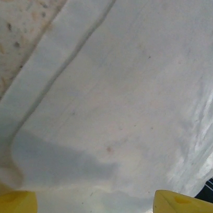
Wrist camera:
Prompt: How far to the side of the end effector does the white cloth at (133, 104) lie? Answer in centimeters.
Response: 2.6 centimeters to the right.

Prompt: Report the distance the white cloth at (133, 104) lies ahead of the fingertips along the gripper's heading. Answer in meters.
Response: 0.061 meters.

